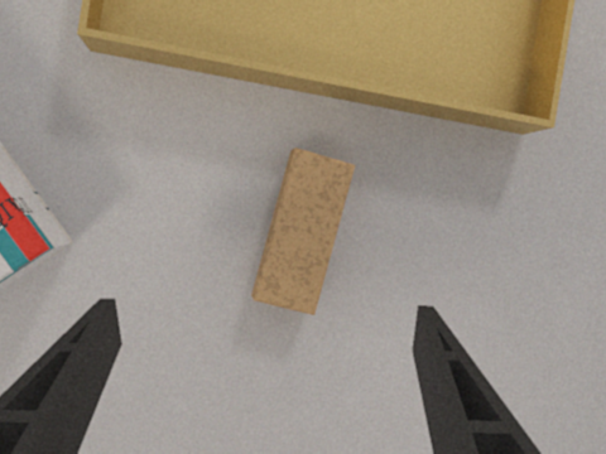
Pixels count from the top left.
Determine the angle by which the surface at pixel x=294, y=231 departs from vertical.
90 degrees
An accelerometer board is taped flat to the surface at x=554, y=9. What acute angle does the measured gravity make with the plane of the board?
0 degrees
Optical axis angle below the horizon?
81 degrees
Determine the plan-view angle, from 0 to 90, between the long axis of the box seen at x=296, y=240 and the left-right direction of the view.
75 degrees
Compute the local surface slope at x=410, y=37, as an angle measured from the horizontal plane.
0 degrees
